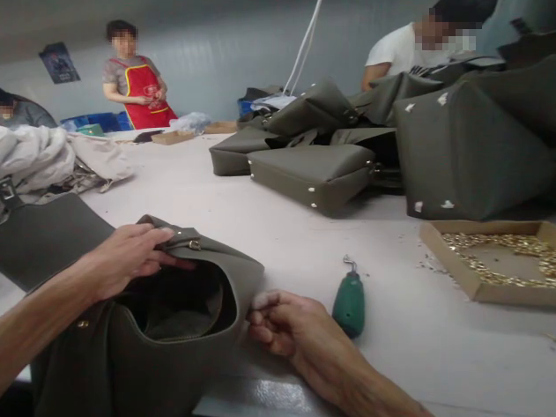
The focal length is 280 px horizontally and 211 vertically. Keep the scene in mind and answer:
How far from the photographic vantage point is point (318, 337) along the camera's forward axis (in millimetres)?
265

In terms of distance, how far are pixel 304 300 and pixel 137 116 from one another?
2020 mm

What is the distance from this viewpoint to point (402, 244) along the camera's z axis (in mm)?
495

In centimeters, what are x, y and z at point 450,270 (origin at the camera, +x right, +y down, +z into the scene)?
(21.9, 10.5, 43.9)

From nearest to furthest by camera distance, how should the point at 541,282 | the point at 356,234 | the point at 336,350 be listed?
the point at 336,350 < the point at 541,282 < the point at 356,234

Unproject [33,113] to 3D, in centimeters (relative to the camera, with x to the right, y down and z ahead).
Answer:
(-181.0, -93.6, 168.0)

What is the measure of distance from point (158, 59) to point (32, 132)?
3706 mm

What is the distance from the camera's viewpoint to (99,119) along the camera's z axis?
11.867 ft

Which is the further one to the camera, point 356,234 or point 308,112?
point 308,112

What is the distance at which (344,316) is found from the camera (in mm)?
329

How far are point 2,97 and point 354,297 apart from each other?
2.411 m

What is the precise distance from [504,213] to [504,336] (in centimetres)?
25.2

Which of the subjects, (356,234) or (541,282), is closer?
(541,282)

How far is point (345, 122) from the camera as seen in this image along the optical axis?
2.609 feet

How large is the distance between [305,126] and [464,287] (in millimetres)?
629

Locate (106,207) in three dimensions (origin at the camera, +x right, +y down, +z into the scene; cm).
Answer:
(-43.5, 0.1, 64.3)

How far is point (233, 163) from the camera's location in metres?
0.731

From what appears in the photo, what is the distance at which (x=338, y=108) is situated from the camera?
2.460 ft

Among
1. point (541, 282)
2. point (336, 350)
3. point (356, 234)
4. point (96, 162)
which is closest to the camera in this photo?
point (336, 350)

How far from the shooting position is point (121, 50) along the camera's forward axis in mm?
1666

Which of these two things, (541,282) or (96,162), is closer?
(541,282)

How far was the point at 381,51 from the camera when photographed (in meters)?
1.441

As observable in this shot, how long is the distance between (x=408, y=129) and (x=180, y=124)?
1.157 metres
